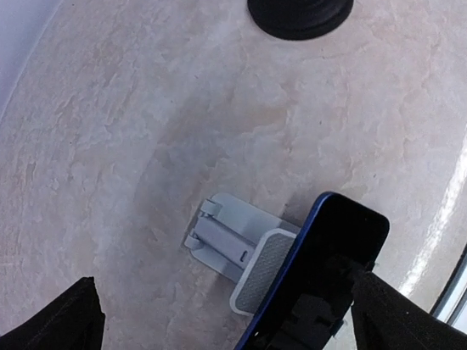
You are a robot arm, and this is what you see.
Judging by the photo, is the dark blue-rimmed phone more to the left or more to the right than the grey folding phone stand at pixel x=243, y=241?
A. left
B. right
B
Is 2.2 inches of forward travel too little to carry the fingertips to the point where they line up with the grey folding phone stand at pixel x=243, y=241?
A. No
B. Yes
B
